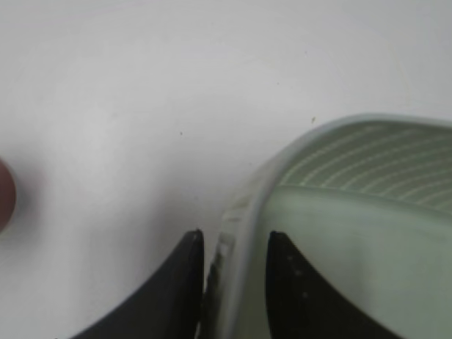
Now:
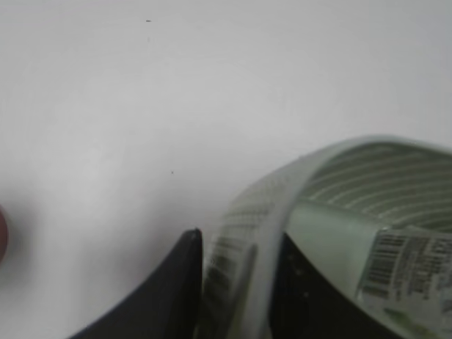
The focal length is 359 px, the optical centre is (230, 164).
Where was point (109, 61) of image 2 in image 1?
[117, 15]
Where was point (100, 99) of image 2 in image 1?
[108, 56]
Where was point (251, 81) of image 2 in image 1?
[266, 40]
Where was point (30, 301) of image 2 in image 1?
[39, 260]
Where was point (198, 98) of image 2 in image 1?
[210, 57]
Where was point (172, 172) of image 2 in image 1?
[182, 134]
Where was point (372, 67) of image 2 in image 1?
[396, 26]
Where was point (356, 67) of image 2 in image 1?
[378, 27]
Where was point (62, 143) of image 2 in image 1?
[68, 101]
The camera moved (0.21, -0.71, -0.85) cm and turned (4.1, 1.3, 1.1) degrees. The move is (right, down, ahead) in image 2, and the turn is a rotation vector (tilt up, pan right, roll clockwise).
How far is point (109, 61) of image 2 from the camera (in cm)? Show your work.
In image 1: (117, 15)
Lens distortion: small
Without the rotation = (117, 15) rotated by (-4.1, -1.3, -1.1) degrees = (109, 46)
Parallax in y = 46 - 61 = -15 px
Pixels from centre = 46 - 164 = -118 px
Depth = (focal length × move down - pixels from centre × move ahead) / parallax = (359 × (-0.71) - (-118) × (-0.85)) / (-15) = (-254.89 - 100.3) / (-15) = -355.19 / (-15) = 23.7 cm
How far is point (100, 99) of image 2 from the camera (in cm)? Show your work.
In image 1: (108, 56)
Lens distortion: small
Without the rotation = (108, 56) rotated by (-4.1, -1.3, -1.1) degrees = (99, 85)
Parallax in y = 85 - 99 = -14 px
Pixels from centre = 85 - 164 = -79 px
Depth = (focal length × move down - pixels from centre × move ahead) / parallax = (359 × (-0.71) - (-79) × (-0.85)) / (-14) = (-254.89 - 67.15) / (-14) = -322.04 / (-14) = 23.0 cm
